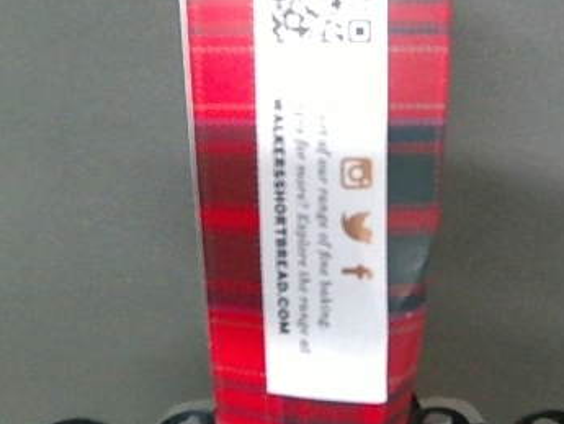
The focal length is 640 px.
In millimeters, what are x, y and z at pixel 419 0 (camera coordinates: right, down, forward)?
(20, -31, 90)

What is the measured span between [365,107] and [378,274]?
0.028m

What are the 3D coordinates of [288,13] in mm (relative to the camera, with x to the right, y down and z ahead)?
(1, -30, 95)

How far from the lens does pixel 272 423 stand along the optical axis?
0.386 feet

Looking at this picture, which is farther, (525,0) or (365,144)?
(525,0)

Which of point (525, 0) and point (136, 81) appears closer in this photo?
point (525, 0)

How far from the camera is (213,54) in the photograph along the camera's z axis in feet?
0.325

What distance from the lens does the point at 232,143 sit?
103 mm

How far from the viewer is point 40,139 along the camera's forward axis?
0.205 metres

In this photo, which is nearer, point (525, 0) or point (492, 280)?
point (525, 0)

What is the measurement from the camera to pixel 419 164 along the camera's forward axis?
9.8 centimetres

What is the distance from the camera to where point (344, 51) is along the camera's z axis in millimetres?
95

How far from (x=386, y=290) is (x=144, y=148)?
117mm

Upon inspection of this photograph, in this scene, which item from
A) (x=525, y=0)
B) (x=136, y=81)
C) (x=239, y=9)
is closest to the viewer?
(x=239, y=9)

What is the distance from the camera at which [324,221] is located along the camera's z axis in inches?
4.08

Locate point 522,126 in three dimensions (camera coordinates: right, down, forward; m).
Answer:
(0.073, -0.026, 0.183)

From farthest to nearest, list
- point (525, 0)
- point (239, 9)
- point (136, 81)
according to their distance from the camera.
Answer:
1. point (136, 81)
2. point (525, 0)
3. point (239, 9)

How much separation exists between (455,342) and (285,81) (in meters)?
0.136

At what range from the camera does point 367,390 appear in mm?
112

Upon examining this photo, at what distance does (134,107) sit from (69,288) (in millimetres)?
64

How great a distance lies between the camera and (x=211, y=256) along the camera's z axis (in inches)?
4.38

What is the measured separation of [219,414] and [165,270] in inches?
3.80

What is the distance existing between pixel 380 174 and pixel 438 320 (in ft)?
0.384
